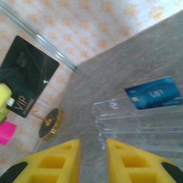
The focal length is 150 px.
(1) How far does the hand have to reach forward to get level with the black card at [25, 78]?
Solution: 8.8 cm
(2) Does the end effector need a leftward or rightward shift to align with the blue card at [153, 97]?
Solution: right
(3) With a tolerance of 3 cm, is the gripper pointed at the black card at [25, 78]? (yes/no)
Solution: no
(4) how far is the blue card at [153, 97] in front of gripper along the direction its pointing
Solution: 15.8 cm
